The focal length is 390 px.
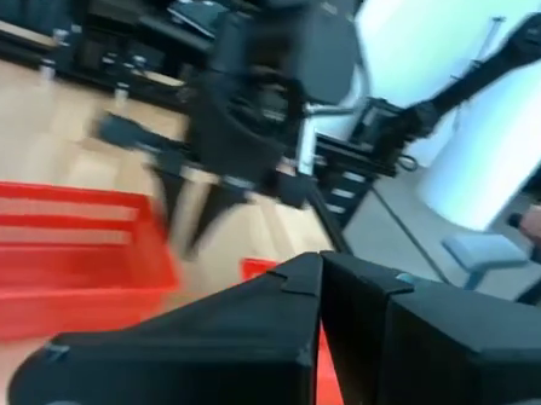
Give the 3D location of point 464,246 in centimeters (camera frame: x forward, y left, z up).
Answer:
(91.9, -46.2, -10.4)

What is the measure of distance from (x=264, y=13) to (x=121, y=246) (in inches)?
9.45

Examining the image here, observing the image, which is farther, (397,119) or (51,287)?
(397,119)

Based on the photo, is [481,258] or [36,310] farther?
[481,258]

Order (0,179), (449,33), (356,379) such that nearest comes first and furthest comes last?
(356,379) < (0,179) < (449,33)

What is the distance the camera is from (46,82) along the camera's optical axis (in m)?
0.578

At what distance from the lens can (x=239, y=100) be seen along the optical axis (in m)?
0.310

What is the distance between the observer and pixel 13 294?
233 mm

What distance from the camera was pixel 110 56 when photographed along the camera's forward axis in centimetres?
62.7

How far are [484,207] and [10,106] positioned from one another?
3.237m

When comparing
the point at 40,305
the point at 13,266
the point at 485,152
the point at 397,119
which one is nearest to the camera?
the point at 40,305

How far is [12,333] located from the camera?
0.826 feet

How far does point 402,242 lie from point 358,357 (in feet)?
8.921

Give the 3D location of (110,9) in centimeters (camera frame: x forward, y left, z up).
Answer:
(56.1, 22.7, 27.6)

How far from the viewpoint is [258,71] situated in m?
0.296

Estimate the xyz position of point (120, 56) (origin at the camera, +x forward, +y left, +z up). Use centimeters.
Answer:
(63.9, 24.3, 23.7)

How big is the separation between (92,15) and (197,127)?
0.382 meters

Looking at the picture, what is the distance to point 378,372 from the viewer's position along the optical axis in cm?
6.5

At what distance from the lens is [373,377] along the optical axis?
0.066 m

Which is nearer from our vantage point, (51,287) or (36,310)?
(36,310)

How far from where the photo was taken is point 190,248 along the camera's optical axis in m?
0.349

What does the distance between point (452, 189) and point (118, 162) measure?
321.5 cm

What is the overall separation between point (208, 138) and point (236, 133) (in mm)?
23
